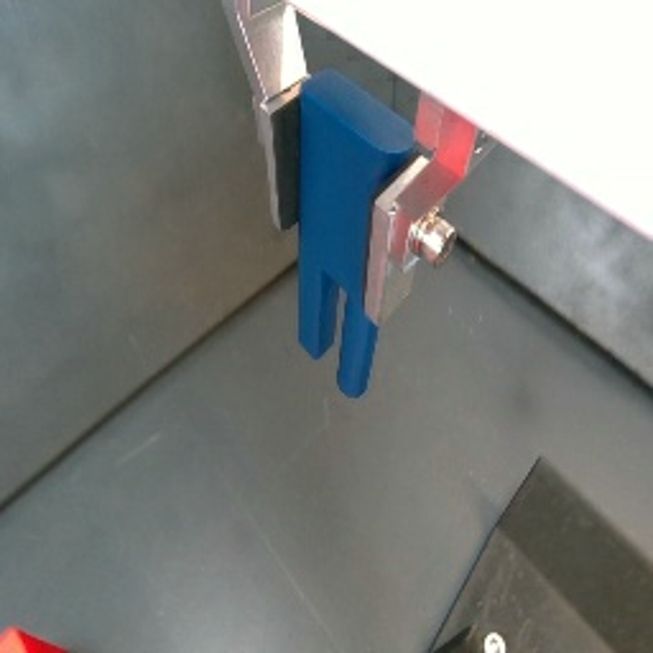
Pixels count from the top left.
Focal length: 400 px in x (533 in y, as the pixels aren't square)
Operator: Find how much deeper the point at (243,332) is than the point at (281,195) in this image.
Robot: About 16.1 cm.
Operator: Need depth of the point at (355,294) from the camera.
Robot: About 14.6 cm.
Operator: Work out how far the point at (437,24) is from the camera's viewpoint.
Robot: It's about 7.0 cm away.
Operator: Give me the range from the camera to the point at (447,391).
Robot: The point at (447,391) sits about 28.6 cm away.
